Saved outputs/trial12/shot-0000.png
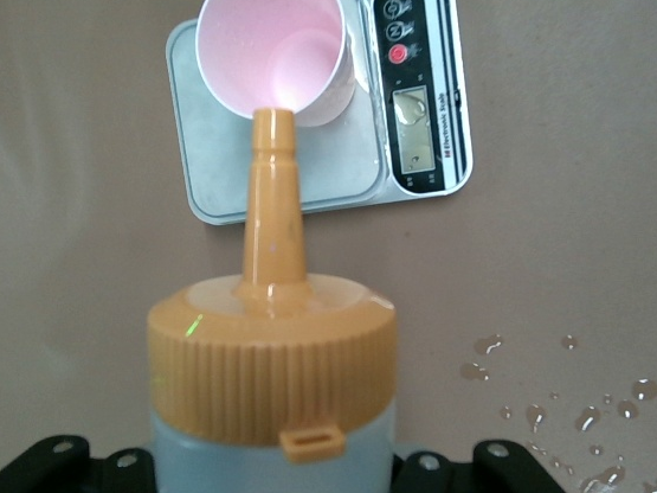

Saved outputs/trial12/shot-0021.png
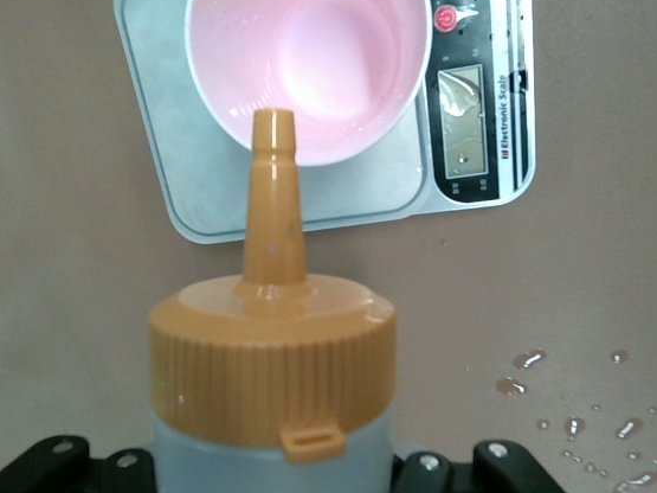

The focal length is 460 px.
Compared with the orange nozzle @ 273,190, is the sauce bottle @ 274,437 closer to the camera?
yes
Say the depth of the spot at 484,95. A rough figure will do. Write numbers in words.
two hundred twenty-nine millimetres
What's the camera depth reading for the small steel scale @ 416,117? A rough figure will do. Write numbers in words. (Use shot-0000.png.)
three hundred one millimetres
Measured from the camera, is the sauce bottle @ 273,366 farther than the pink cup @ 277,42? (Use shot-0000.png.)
no
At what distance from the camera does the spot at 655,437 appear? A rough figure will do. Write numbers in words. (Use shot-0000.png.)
three hundred four millimetres
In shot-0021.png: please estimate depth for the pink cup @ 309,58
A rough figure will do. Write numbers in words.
two hundred eleven millimetres
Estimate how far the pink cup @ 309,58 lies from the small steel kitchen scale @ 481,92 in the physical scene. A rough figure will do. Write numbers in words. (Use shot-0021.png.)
eighty-seven millimetres
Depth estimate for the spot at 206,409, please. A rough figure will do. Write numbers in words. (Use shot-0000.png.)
eighty millimetres
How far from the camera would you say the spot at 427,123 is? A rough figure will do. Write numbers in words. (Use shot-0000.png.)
three hundred millimetres
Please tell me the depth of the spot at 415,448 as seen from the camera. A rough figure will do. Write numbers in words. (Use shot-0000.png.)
three hundred forty millimetres
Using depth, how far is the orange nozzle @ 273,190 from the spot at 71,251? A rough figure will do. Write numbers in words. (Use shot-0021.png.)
one hundred ninety-one millimetres
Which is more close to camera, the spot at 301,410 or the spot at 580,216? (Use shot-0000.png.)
the spot at 301,410
